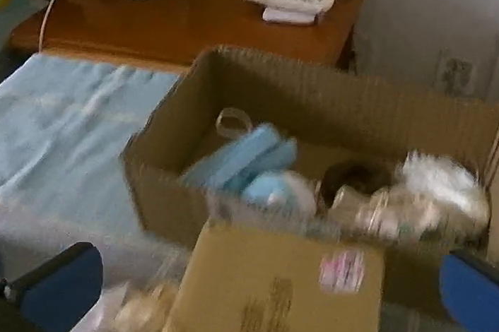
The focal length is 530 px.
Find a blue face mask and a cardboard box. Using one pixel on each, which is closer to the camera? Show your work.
Blue face mask: pixel (261, 150), depth ~ 33.5 cm
Cardboard box: pixel (273, 312), depth ~ 22.2 cm
Compare the depths: 22.2 < 33.5
Closer to the camera: cardboard box
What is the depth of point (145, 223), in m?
0.33
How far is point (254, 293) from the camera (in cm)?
23.1
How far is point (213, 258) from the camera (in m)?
0.25
